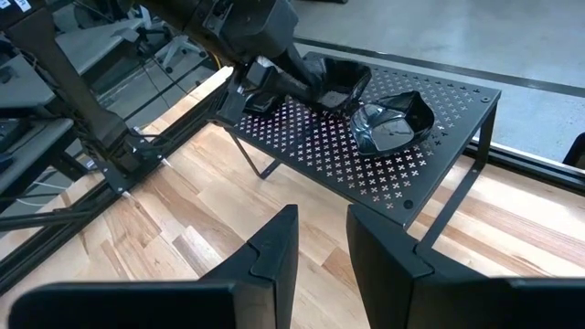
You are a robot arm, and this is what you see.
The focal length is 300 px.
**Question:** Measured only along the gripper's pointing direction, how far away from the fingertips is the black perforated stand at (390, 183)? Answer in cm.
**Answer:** About 19.2 cm.

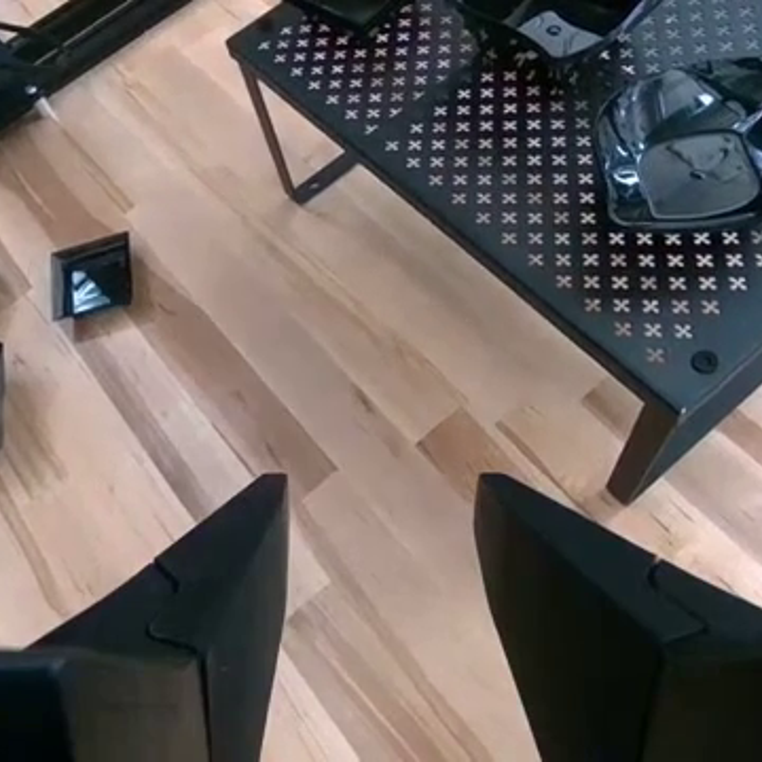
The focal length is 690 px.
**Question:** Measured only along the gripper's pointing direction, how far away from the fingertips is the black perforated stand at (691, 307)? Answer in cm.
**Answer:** About 17.3 cm.

